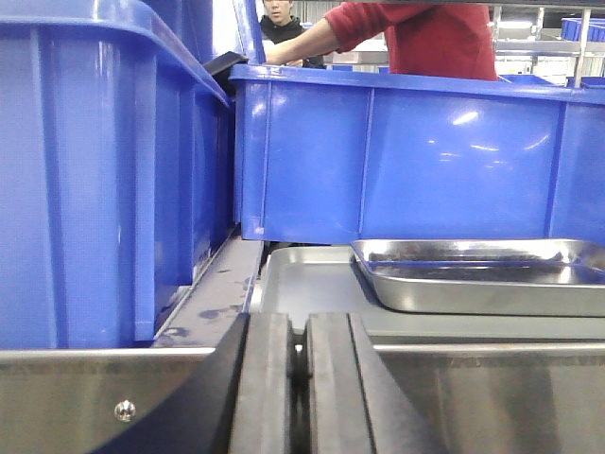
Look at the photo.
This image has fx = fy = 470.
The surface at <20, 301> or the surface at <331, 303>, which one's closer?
surface at <20, 301>
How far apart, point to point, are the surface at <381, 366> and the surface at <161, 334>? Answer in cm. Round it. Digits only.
18
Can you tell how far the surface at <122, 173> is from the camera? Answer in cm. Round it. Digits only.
22
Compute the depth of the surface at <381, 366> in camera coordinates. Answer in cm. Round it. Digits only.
9
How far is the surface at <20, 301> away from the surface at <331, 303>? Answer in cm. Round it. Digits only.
24
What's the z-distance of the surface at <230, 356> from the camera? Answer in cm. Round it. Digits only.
10
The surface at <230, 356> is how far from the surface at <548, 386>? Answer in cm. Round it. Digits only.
19
